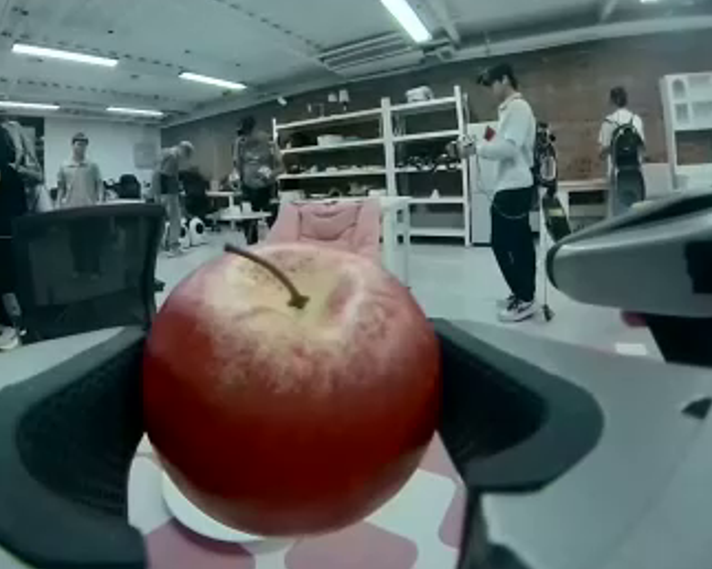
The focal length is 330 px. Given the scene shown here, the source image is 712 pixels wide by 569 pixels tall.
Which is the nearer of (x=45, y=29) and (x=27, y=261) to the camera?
(x=27, y=261)

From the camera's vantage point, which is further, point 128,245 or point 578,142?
point 578,142

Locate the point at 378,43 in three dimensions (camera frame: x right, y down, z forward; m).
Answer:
(0.414, -3.093, 3.616)

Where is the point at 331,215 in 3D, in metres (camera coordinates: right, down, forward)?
(-0.140, -0.408, 1.968)

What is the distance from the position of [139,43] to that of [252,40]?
1.467 meters

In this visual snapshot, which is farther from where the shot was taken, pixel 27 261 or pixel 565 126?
pixel 565 126

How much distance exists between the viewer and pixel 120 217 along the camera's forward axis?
0.860 metres

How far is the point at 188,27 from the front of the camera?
261.9 centimetres

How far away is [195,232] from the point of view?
4.628 metres

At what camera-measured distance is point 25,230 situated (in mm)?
633

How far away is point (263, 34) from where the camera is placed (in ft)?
9.556

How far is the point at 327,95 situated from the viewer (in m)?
4.531

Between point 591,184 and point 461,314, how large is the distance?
272.4 cm

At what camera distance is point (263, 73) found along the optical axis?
14.246 feet

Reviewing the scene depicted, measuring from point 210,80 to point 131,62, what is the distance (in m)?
1.171

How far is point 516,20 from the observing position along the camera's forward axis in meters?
3.334

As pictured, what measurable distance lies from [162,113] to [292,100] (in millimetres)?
2262

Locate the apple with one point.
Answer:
(287, 384)
